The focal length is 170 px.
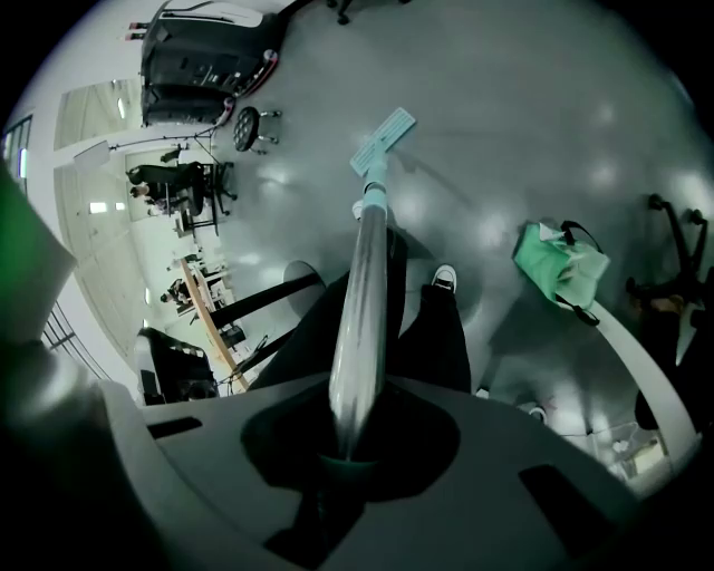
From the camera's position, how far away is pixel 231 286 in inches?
104.63

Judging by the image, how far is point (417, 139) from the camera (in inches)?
20.58

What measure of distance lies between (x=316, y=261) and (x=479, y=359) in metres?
1.084

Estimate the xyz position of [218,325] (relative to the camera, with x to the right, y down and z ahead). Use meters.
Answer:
(-0.697, 0.190, 0.702)

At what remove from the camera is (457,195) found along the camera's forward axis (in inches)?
20.97

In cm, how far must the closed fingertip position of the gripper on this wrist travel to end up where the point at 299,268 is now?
119.2

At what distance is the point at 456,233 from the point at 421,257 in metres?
0.178

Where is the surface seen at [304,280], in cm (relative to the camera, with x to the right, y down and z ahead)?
(-35.1, -4.8, 111.0)

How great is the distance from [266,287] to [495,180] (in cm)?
197.1

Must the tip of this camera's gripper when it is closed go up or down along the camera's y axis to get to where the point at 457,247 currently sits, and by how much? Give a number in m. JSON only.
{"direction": "up", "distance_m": 0.215}

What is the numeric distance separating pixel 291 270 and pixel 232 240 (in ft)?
4.533

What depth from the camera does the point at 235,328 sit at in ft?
15.942

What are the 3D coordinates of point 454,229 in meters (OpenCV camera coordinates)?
(0.388, -0.230, 0.585)

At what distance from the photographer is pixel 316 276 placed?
1.128 m

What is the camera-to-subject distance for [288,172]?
0.947 meters

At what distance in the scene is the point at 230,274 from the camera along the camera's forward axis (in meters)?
2.458

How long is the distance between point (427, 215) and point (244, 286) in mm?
2435

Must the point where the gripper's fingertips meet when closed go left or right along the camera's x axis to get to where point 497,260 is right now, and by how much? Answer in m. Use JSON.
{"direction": "right", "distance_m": 0.546}

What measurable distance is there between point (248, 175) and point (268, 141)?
522 millimetres

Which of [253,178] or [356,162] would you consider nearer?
[356,162]

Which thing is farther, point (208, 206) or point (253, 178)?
point (208, 206)

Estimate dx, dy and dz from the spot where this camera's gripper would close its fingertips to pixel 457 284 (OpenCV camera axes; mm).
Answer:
(439, -64, 540)

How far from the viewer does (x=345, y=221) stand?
85.0 cm

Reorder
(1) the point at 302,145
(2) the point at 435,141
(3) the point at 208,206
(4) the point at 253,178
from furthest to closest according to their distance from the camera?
(3) the point at 208,206 → (4) the point at 253,178 → (1) the point at 302,145 → (2) the point at 435,141

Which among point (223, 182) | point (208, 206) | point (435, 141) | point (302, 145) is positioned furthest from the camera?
point (208, 206)

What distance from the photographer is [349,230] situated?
85.3 centimetres
